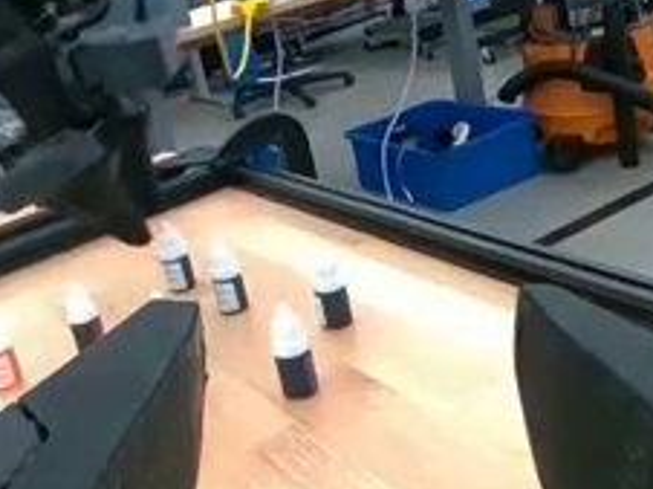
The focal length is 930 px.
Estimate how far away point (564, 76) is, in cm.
288.7
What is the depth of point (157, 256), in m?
0.714
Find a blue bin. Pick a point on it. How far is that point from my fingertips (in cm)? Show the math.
Where the fingertips would meet: pixel (364, 320), depth ≈ 10.9 cm
Blue bin: pixel (437, 180), depth ≈ 281.0 cm
Ahead = object depth - fingertip depth = 281.0 - 10.9 = 270.1 cm
Right of the fingertips ≈ 48.2 cm
Down from the fingertips ≈ 4.0 cm
Straight-line distance = √(ahead² + right² + down²) = √(270.1² + 48.2² + 4.0²) = 274.4 cm
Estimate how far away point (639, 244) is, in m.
2.366
